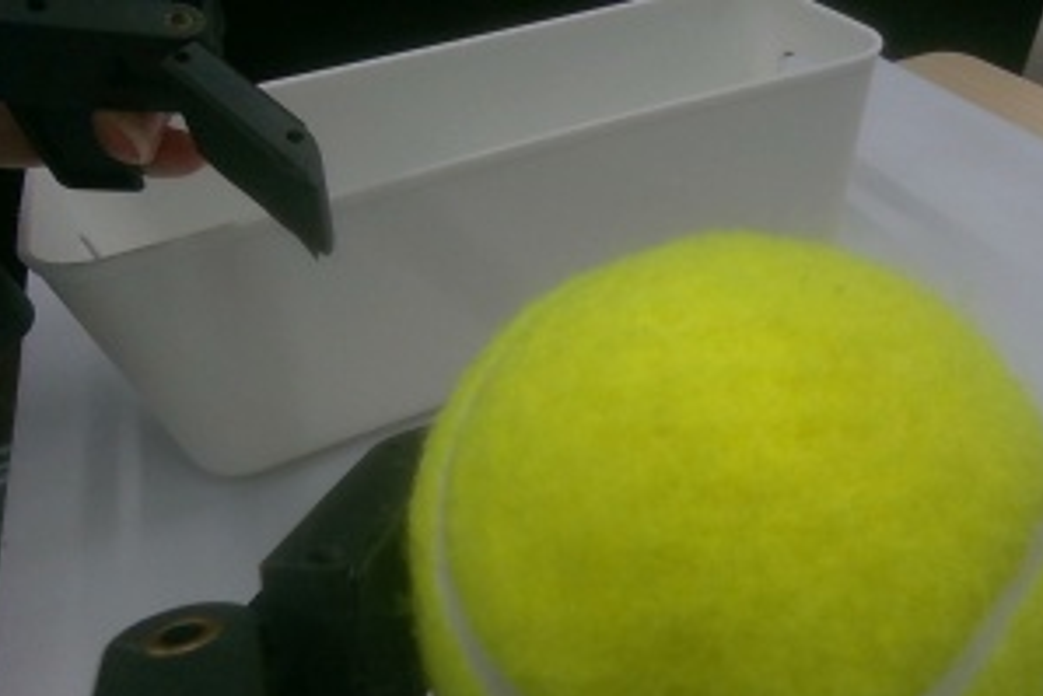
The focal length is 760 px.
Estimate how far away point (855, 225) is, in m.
0.36
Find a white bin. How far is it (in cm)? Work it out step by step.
Pixel: (477, 225)
Edges: (99, 341), (878, 46)
Span in the image = √((878 - 99)² + (341 - 46)²) = 833 px
Actual span ≈ 26.0 cm
Depth = focal length · actual span / span in the image = 760 · 26.0 / 833 = 23.7 cm
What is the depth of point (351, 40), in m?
0.89
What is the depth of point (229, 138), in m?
0.14
